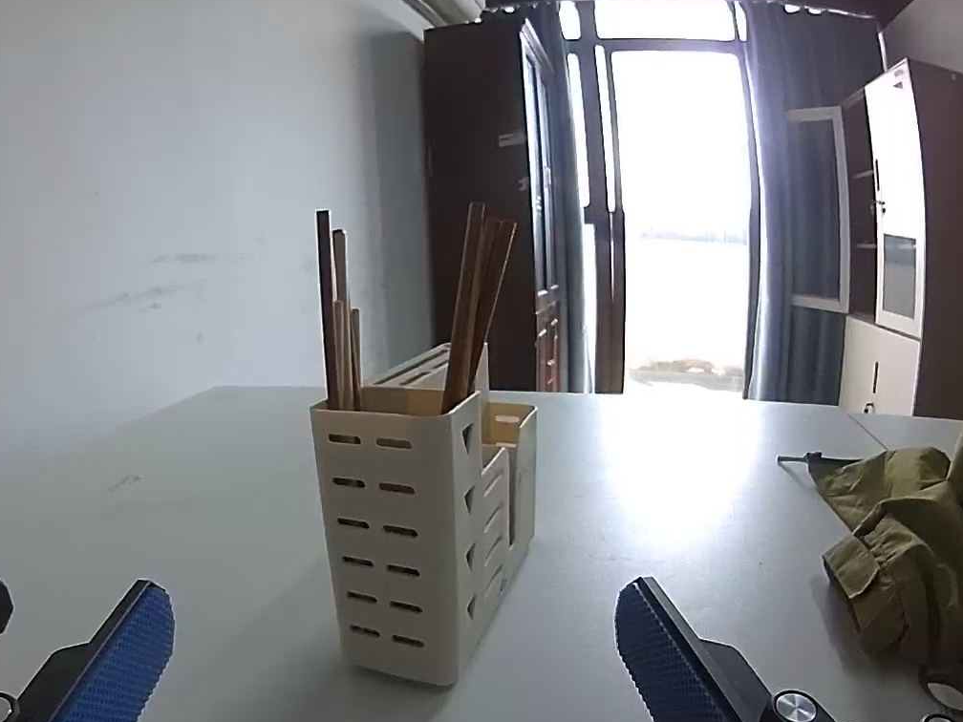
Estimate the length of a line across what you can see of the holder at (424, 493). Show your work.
True span ≈ 16.5 cm
Edge pixels: (423, 389), (423, 682)
Span in pixels = 682 - 389 = 293 px
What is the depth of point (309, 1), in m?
1.336
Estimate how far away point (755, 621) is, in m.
0.339
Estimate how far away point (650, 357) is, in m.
3.121
